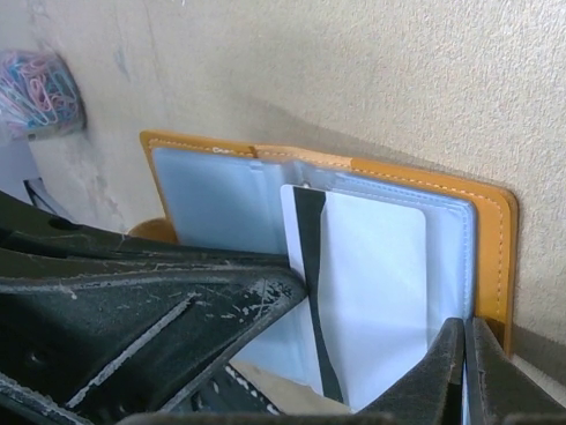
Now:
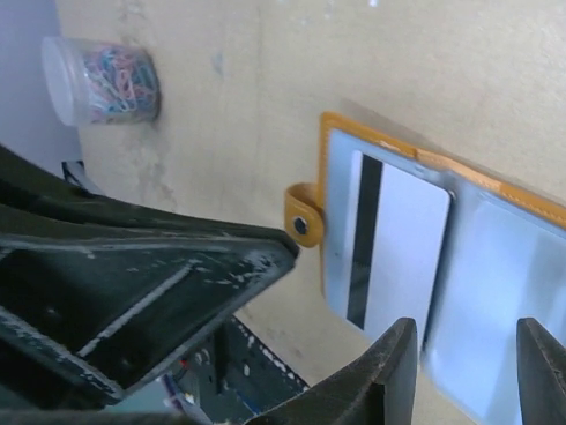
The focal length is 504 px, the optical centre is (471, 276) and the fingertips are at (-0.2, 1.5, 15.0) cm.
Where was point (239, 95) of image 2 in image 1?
[147, 94]
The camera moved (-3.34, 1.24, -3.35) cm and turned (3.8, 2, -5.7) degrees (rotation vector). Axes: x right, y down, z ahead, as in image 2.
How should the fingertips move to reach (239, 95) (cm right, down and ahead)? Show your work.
In image 1: (147, 94)
Lens distortion: small
Without the rotation = (147, 94) rotated by (-3.8, -2, 5.7) degrees = (148, 96)
Parallax in x = 148 - 239 = -91 px
Pixels from centre = 148 - 471 = -323 px
Depth = (focal length * move right - pixels from centre * move ahead) / parallax = (504 * (-3.34) - (-323) * (-3.35)) / (-91) = (-1683.36 - 1082.05) / (-91) = -2765.41 / (-91) = 30.4 cm
Right of the camera: about -14.1 cm
Down from the camera: about -11.0 cm
Offset = (right, down, depth) - fingertips = (-14.1, -11.0, 30.4) - (-0.2, 1.5, 15.0) = (-13.9, -12.5, 15.4) cm
Between the fingers? no
